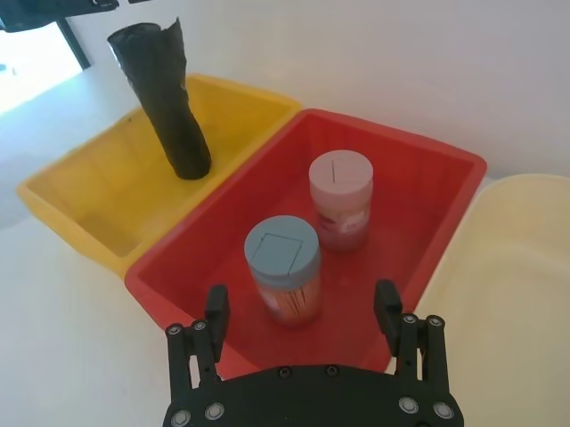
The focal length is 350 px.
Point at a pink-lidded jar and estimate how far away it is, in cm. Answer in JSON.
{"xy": [341, 175], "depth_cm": 27.1}
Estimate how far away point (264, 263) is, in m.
0.224
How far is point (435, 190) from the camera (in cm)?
32.0
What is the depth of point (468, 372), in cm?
24.5
